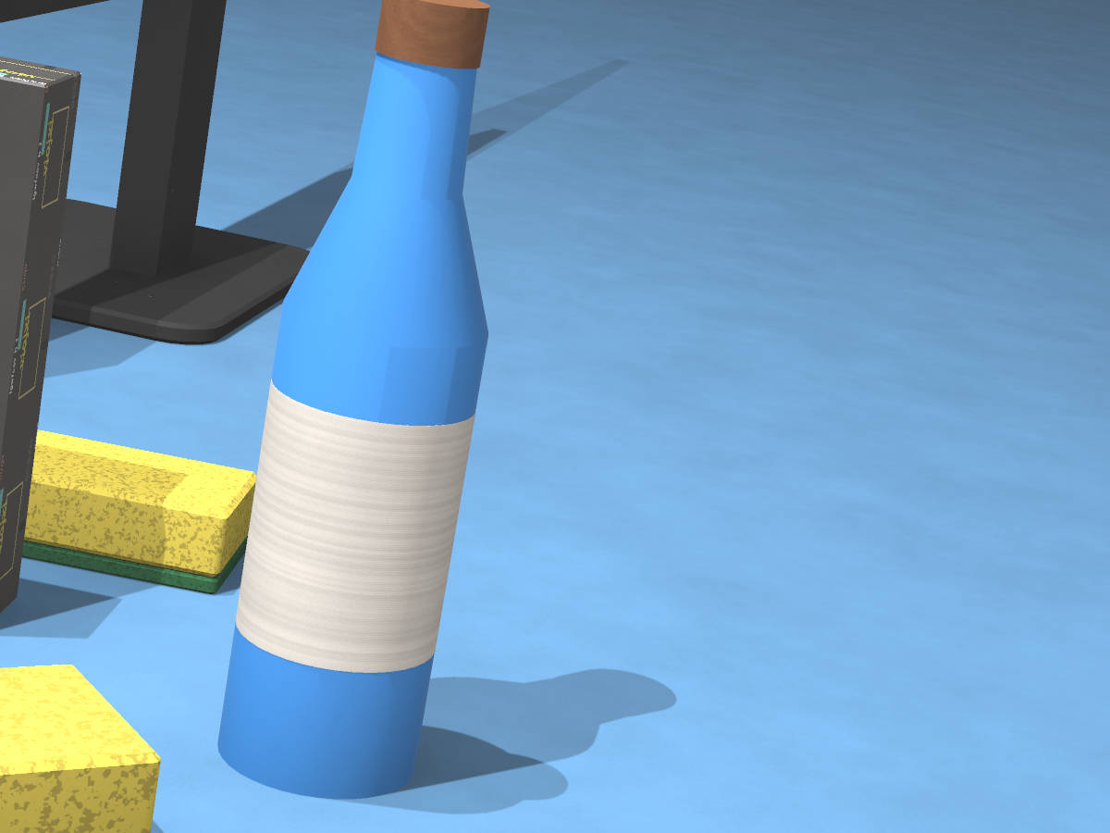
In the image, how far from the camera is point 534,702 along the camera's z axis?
2.778 feet

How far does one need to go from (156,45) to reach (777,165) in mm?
878

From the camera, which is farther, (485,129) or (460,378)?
(485,129)

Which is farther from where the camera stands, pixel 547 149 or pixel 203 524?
pixel 547 149

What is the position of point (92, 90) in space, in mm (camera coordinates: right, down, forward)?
(-332, -234, 1836)

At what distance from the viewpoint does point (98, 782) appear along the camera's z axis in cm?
66.5

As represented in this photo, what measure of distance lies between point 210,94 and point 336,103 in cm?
66.5

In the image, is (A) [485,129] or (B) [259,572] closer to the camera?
(B) [259,572]

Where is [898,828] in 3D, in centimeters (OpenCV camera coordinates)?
(10.7, 12.8, 79.7)

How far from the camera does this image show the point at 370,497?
72.1 centimetres

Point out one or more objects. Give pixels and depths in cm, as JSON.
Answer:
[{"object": "sponge", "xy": [137, 513], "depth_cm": 88.6}]

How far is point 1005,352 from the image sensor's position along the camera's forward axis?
1.510 metres

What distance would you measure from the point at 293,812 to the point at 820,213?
119.2 cm

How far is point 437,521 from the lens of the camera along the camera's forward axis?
28.96 inches

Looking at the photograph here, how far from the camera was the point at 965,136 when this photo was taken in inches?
95.20

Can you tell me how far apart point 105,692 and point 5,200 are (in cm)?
15.5

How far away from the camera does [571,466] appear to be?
112.2 centimetres

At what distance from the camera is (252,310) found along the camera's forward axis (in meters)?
1.267
